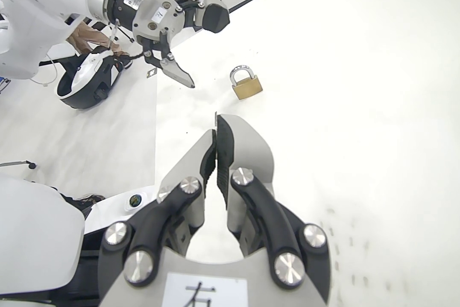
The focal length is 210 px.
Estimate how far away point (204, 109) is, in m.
0.387
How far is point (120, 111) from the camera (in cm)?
171.7
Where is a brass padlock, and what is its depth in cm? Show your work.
Pixel: (249, 86)
Endpoints: (232, 87), (255, 75)
Size in pixels = sqrt((255 - 232)**2 + (87 - 75)**2) = 26 px
Physical size ~ 4.0 cm
Distance = focal length * physical size / size in pixels = 210 * 4.0 / 26 = 32.3 cm
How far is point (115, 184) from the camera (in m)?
1.278
